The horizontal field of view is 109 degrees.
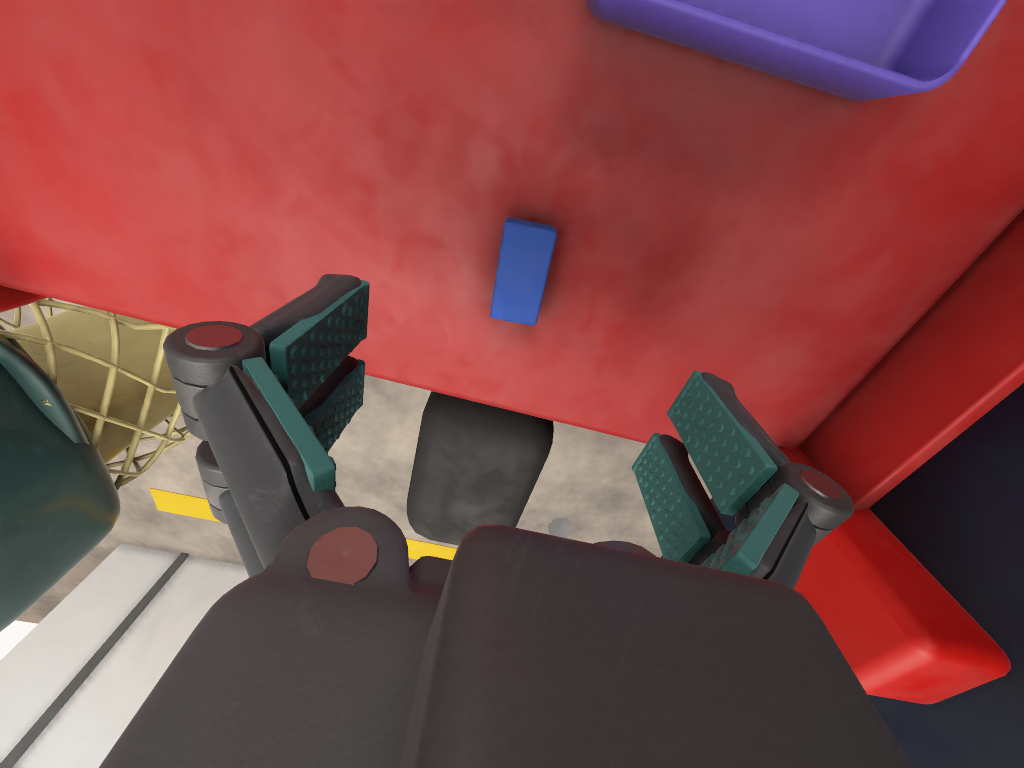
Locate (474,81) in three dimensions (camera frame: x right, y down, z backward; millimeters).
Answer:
(-16, -130, -158)

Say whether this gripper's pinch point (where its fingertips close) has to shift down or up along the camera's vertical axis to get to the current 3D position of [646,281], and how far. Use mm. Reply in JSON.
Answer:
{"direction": "up", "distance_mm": 57}

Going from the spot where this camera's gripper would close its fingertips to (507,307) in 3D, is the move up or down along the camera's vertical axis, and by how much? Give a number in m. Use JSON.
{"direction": "up", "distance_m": 0.042}

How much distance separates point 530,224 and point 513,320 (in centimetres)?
4.9

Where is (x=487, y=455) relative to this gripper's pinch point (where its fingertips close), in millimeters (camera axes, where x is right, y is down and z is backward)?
(-33, 87, -318)

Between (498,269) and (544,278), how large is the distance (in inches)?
0.94

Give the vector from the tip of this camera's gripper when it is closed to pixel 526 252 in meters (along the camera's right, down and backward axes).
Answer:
(0.004, -0.066, -0.044)

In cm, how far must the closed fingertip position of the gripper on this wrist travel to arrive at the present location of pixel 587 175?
11.3

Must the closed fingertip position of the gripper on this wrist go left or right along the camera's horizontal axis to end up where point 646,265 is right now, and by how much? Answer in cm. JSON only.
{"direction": "right", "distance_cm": 6.9}

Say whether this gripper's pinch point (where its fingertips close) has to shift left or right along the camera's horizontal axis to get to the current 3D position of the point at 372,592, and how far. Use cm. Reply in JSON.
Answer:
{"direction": "left", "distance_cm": 1.9}

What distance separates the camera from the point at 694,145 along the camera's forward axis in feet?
0.549

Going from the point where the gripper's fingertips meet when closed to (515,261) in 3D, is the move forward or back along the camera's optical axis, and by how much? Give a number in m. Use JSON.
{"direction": "forward", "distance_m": 0.046}

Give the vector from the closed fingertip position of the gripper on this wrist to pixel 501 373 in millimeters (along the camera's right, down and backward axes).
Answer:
(-10, -8, -100)

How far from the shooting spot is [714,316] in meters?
0.211

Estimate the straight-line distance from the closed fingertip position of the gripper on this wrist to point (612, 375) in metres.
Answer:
0.116

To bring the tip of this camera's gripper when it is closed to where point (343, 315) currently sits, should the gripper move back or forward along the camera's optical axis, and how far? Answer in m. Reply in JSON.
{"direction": "back", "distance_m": 0.033}

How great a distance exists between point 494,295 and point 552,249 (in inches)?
1.47

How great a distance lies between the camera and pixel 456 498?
49.8cm

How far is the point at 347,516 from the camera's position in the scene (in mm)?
50

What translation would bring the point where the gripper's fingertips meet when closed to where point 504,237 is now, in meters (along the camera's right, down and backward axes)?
(-0.006, -0.072, -0.041)
